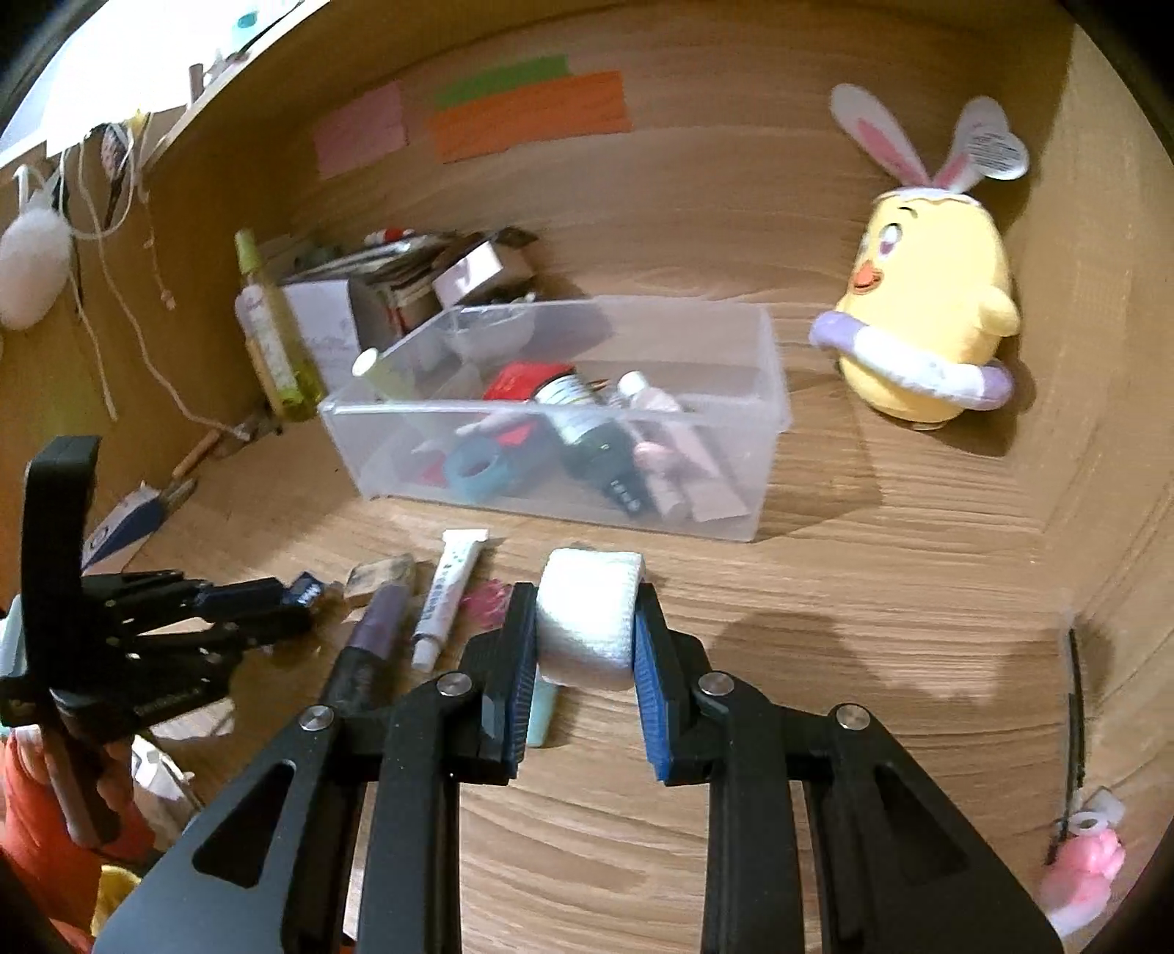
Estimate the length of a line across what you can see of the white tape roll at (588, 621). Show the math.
Real size ≈ 3.7 cm
Edges: (580, 689), (594, 550)
Size in the image = √((594 - 580)² + (689 - 550)²) = 140 px
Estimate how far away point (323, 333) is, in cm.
37.4
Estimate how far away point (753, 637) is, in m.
0.18
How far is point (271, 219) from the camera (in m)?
0.43
